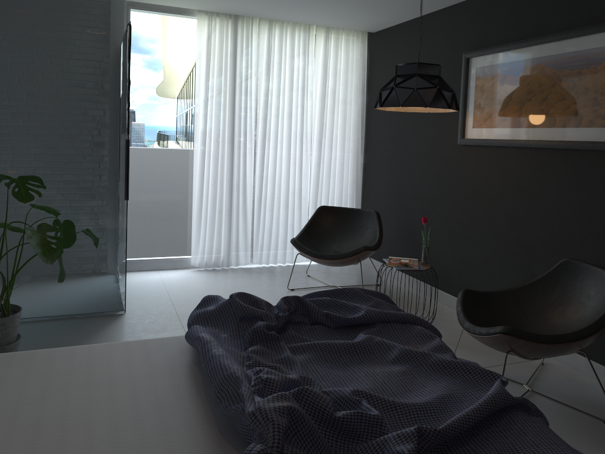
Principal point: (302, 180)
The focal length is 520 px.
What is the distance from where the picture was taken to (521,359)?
3.30 m

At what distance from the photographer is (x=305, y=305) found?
2.22m

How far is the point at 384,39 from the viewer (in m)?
5.32

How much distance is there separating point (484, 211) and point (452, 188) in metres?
0.42

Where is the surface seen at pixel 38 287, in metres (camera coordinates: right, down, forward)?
(-1.82, 0.73, 3.60)

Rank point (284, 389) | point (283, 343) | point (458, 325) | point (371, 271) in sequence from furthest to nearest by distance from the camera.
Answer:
point (371, 271) > point (458, 325) > point (283, 343) > point (284, 389)

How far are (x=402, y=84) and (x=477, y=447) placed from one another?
256 centimetres

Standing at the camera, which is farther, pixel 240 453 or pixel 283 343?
pixel 283 343

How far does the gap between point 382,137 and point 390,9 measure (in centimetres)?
132

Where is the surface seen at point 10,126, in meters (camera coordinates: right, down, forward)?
(-1.93, -0.36, 3.45)

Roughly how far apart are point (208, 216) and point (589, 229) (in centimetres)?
335

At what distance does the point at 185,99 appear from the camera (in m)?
5.08

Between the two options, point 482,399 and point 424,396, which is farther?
point 424,396

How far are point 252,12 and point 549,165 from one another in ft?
9.58

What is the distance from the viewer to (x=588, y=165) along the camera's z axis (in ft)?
10.2

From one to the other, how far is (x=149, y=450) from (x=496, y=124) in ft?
10.5

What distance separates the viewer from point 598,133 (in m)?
3.04

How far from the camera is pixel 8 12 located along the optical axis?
338 cm

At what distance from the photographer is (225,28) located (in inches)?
199

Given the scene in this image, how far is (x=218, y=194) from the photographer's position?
517 centimetres

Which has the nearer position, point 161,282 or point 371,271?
point 161,282

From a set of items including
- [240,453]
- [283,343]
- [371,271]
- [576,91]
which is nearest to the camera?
[240,453]

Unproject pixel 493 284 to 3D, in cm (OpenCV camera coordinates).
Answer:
(140, 76, 384)
